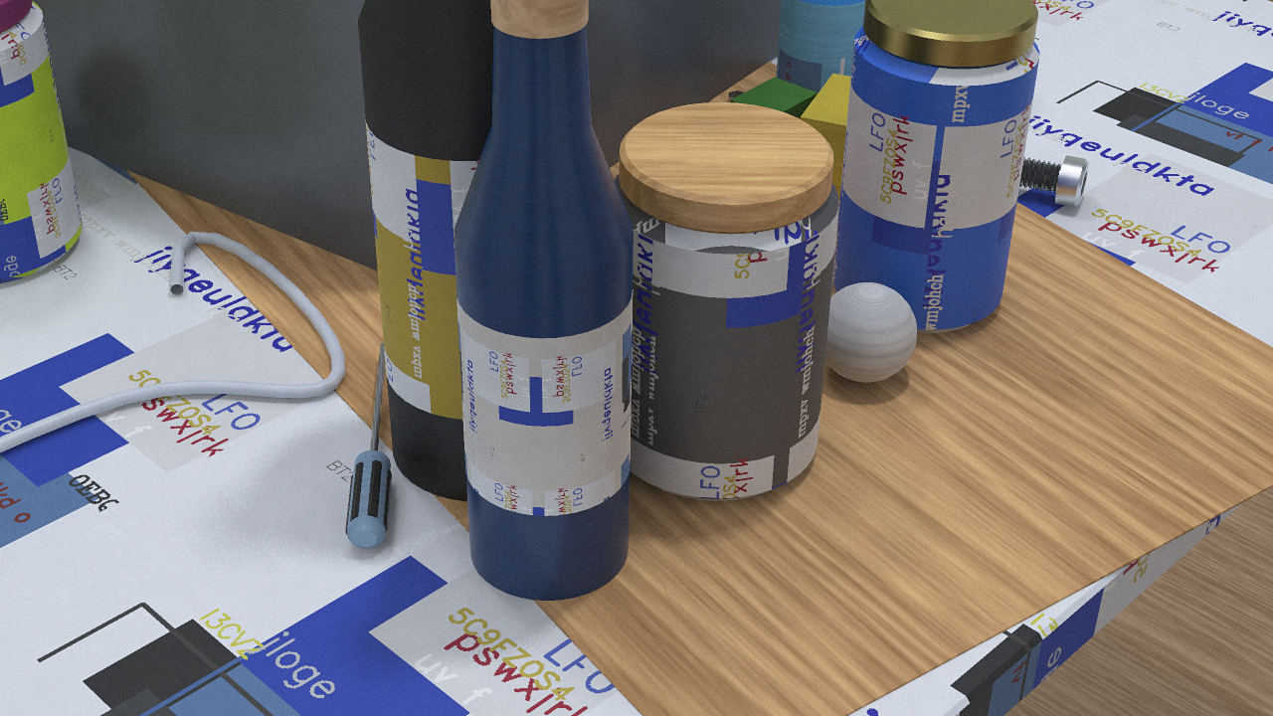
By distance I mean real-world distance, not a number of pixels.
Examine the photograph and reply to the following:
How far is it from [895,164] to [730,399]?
0.151m

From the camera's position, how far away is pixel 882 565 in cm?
65.6

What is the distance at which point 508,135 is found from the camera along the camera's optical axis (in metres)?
0.550

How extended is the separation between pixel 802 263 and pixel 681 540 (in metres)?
0.118

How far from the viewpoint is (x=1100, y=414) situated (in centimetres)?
73.8

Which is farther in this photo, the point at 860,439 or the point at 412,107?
the point at 860,439

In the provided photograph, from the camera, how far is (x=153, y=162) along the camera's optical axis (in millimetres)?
887

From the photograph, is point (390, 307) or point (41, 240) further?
point (41, 240)

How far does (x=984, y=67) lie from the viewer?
71.3cm

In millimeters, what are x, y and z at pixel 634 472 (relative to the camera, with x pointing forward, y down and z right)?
(689, 45, -1)

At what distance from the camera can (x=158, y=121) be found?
869 millimetres

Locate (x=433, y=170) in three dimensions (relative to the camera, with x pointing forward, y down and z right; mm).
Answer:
(602, -65, -70)

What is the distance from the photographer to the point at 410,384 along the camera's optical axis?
663 mm

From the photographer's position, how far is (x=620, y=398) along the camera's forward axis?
0.604m

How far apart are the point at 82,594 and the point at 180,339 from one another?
0.550ft

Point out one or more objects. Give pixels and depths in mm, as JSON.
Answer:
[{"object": "bottle", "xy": [545, 320], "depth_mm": 568}, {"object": "jar", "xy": [936, 152], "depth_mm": 729}]

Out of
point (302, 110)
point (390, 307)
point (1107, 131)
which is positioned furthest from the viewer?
point (1107, 131)

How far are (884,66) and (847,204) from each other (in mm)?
74
